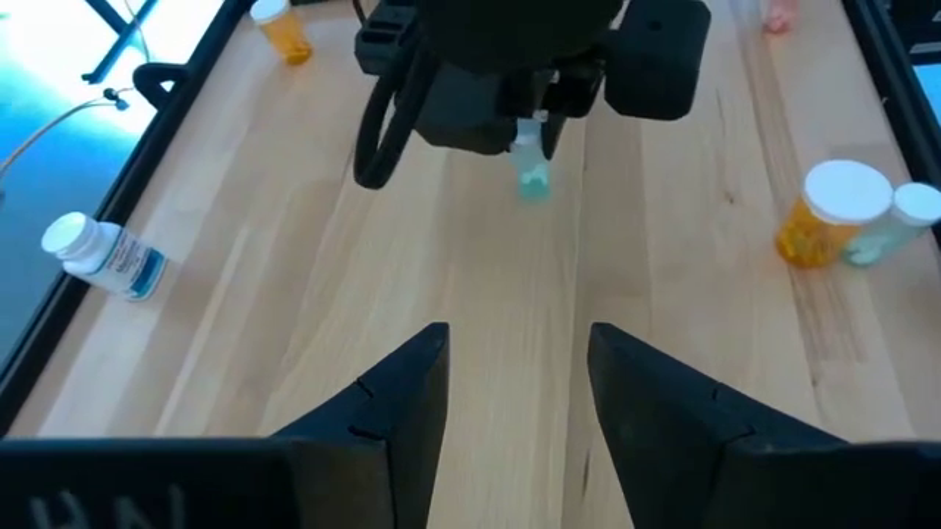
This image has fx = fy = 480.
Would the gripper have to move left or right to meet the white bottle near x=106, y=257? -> left
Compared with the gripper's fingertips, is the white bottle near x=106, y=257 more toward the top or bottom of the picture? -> top
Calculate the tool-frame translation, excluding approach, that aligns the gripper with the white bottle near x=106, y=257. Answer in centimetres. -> left: 32.6 centimetres, then down: 7.3 centimetres
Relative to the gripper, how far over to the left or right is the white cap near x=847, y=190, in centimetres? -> right: 21.5 centimetres
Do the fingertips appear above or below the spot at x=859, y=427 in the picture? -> above
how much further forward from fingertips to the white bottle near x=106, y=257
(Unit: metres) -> 0.284 metres
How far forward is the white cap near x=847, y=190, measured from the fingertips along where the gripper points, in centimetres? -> 18.9 centimetres
